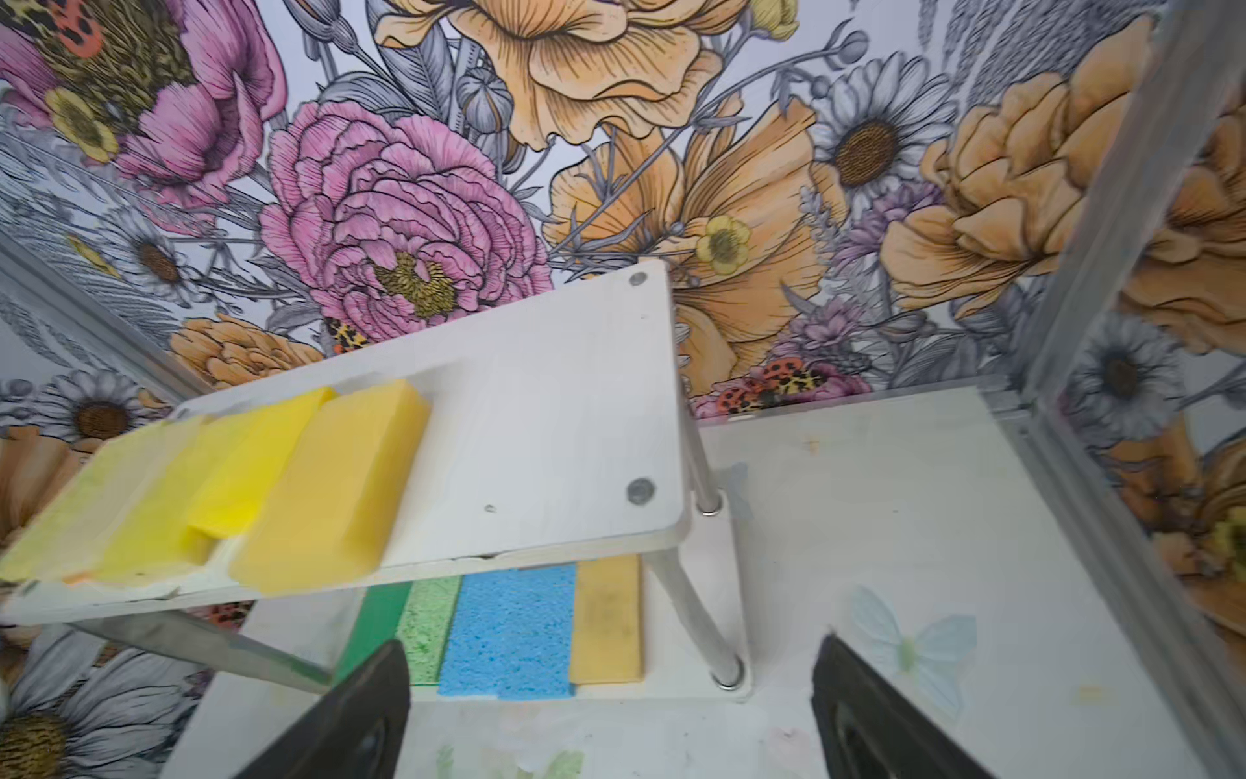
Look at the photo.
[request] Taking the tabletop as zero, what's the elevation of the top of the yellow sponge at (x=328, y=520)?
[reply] 37.5 cm.
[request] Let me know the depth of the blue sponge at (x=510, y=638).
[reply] 46.1 cm.
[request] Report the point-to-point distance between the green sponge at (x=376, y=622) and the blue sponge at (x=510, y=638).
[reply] 18.6 cm.
